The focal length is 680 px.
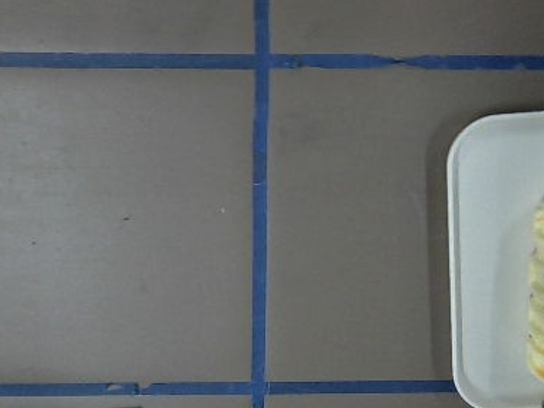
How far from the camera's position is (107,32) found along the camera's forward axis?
44.8cm

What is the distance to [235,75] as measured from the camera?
0.456 meters

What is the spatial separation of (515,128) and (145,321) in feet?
0.967

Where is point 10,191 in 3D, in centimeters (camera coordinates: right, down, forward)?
(-18.0, -0.9, 47.2)

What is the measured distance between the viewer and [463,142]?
1.523 feet

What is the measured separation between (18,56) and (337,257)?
0.257m

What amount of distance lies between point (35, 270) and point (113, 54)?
0.532 ft

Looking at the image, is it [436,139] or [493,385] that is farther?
[493,385]

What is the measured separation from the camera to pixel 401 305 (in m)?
0.494

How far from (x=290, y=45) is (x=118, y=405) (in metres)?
0.290

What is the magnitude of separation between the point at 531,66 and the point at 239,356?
0.291 meters

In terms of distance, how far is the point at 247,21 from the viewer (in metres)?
0.448

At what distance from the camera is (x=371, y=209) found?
0.478 metres

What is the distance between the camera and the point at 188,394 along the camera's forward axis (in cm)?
50.8

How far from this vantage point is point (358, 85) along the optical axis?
0.458 meters

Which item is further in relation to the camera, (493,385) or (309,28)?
(493,385)

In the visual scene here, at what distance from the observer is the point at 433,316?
496mm

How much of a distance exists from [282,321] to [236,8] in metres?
0.223

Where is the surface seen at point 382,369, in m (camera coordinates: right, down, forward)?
(0.082, 0.122, 0.505)

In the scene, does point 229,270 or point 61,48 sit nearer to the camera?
point 61,48

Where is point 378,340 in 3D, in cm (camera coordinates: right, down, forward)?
(7.8, 10.0, 50.0)
